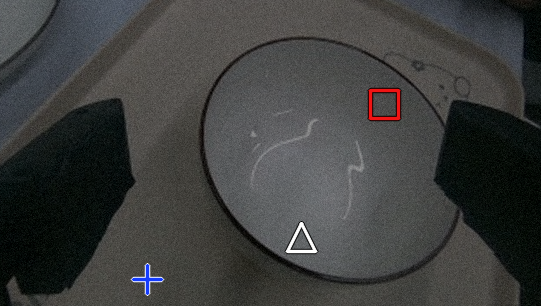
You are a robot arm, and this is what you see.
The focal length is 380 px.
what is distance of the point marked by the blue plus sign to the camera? Around 17.5cm.
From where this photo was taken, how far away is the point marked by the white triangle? That's 20.1cm.
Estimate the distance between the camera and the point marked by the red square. Roughly 19.2cm.
